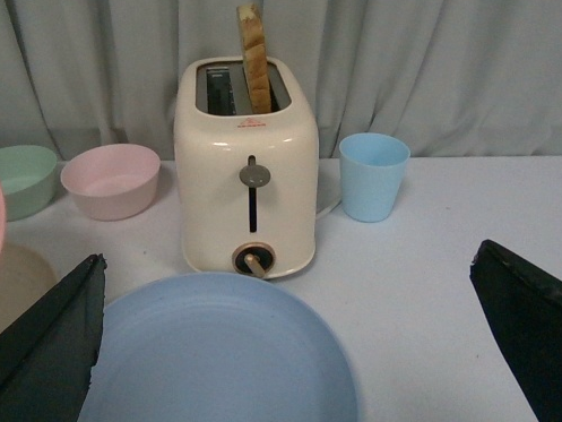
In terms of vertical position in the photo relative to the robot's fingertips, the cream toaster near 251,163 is further up.
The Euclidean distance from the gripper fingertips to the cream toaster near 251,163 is 26.3 centimetres.
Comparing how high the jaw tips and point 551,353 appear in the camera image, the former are higher.
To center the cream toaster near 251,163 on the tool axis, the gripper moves 0.5 centimetres to the right and 11.7 centimetres down.
